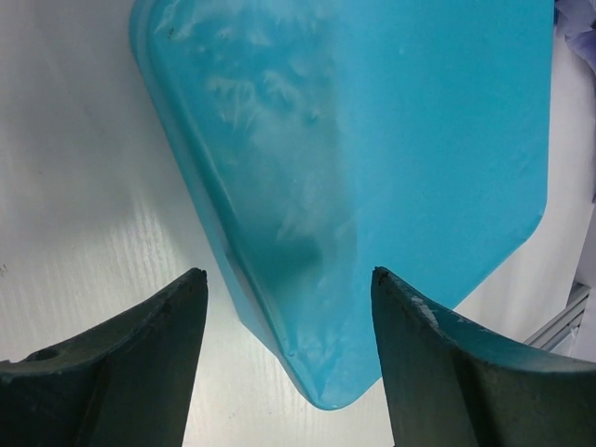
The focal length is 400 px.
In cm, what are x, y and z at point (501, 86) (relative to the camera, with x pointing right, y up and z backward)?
(9.1, 6.1, -18.0)

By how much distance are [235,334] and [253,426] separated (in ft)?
0.247

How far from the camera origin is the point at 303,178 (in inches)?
5.19

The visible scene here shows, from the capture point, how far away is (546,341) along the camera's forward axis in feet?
1.927

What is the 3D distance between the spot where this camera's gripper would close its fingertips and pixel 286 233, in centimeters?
2.2

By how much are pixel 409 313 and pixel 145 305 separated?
0.068m

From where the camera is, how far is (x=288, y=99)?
120 mm

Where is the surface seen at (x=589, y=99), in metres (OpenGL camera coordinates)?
(0.299, 0.128, -0.414)

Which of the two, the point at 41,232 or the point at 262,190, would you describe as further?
the point at 41,232

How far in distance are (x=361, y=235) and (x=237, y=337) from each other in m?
0.108

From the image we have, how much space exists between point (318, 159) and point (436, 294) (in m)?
0.107

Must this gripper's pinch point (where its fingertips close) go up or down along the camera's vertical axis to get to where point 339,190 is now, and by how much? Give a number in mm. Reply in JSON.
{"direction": "up", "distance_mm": 31}

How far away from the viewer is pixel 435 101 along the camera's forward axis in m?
0.158

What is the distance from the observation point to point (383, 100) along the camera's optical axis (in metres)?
0.143

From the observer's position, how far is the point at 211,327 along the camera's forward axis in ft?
0.694

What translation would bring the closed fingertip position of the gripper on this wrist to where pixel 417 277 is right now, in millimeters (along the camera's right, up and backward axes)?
(59, -6, -38)

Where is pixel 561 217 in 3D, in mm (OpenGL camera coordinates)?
(307, 7, -470)

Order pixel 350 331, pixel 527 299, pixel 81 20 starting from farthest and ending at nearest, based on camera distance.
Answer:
pixel 527 299 → pixel 350 331 → pixel 81 20

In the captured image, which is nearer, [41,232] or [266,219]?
[266,219]

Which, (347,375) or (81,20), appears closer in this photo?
(81,20)

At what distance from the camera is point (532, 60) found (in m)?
0.187

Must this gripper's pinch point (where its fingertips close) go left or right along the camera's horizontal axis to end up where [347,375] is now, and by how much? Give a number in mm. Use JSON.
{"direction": "right", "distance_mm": 26}

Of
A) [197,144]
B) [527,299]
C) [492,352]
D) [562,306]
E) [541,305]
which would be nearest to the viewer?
[492,352]

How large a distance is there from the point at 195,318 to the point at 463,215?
0.443 ft

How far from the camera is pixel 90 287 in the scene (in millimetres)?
167

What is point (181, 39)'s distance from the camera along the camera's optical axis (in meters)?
0.099
